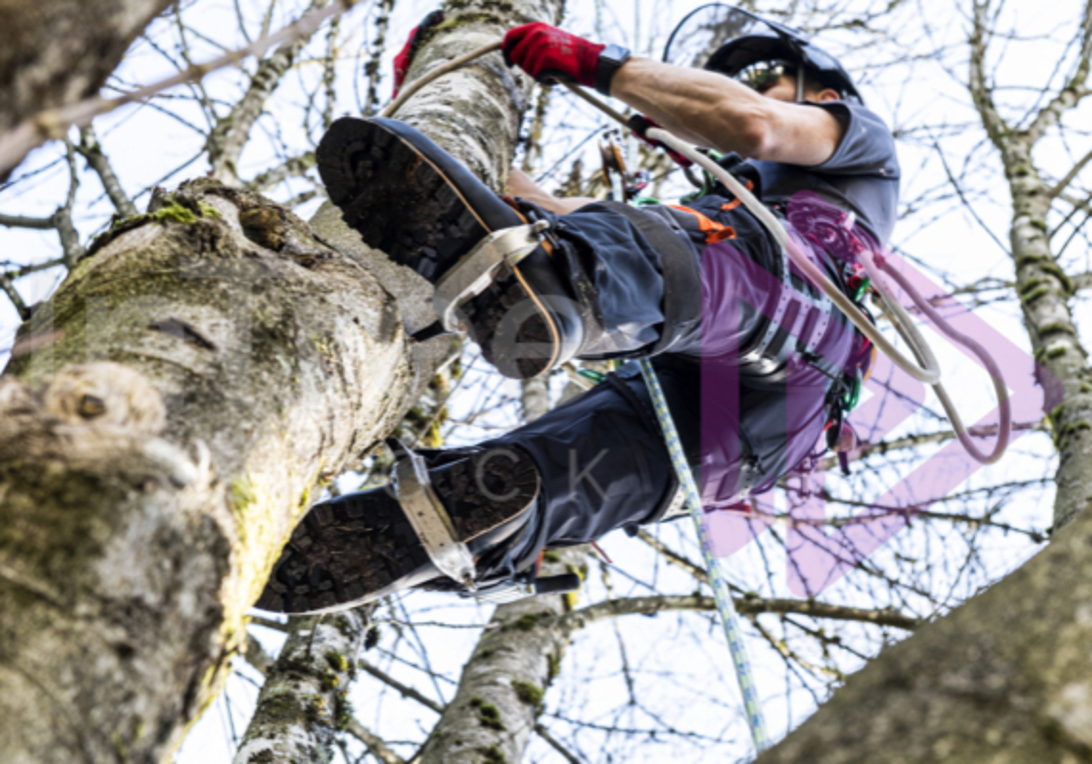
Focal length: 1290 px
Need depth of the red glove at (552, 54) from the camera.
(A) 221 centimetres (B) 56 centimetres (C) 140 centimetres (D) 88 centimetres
(A) 221 centimetres

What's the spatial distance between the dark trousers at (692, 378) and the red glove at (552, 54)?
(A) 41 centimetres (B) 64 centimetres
(B) 64 centimetres

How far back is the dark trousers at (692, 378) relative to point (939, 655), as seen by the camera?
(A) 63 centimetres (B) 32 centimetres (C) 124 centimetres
(C) 124 centimetres

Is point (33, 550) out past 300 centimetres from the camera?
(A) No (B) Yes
(A) No

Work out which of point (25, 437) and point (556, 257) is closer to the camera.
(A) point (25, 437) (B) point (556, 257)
(A) point (25, 437)

